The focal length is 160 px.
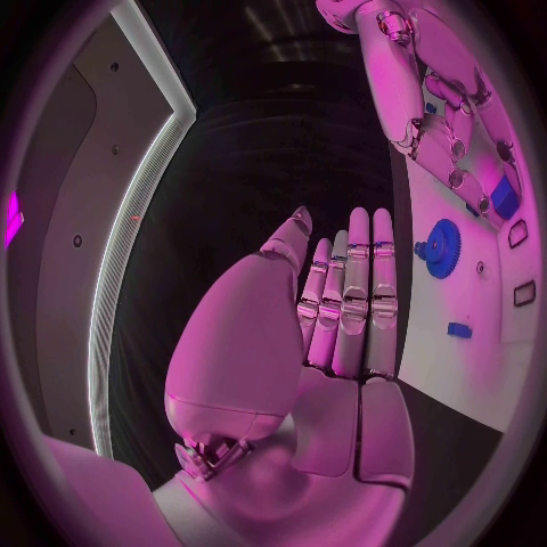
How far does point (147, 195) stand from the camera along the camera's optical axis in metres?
1.00

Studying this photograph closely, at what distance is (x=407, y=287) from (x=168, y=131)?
187.5 centimetres

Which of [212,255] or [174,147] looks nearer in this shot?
[212,255]

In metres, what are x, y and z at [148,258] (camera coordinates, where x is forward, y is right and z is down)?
(0.831, -0.852, -0.086)

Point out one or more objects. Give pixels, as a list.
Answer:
- blue gear (442, 244)

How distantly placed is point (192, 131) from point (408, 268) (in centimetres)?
182.3

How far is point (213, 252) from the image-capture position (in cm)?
68.1

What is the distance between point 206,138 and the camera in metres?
1.00

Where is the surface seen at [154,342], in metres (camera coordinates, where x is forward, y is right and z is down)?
(0.662, -0.664, 0.298)

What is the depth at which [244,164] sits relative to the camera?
0.77 metres

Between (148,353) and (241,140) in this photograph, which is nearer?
(148,353)

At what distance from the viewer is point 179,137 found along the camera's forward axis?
1.15 m

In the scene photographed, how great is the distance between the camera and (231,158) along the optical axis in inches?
32.35

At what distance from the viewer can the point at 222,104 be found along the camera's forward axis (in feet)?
3.76

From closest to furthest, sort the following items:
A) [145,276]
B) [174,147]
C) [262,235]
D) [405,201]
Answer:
[405,201] < [262,235] < [145,276] < [174,147]

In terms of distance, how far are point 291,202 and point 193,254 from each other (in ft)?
1.69

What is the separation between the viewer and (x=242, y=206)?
699 millimetres

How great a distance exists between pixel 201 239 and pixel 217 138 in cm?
71.9
